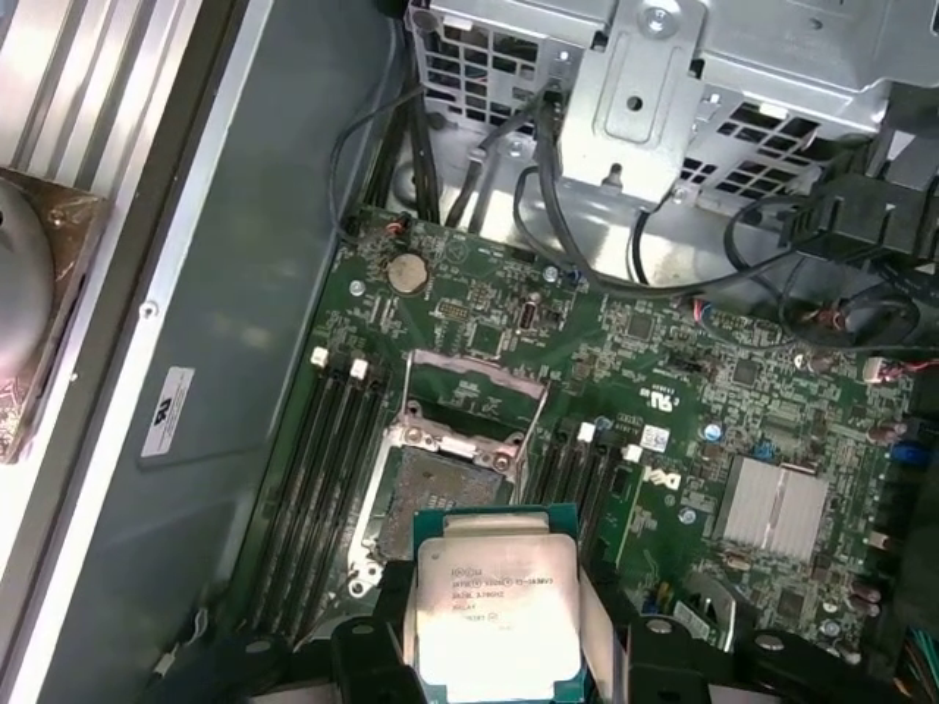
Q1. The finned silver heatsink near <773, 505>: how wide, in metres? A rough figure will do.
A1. 0.05

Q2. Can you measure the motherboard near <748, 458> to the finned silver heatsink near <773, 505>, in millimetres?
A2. 25

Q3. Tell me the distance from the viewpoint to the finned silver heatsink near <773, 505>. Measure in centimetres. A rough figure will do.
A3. 28

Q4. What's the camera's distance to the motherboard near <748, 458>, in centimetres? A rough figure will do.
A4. 29

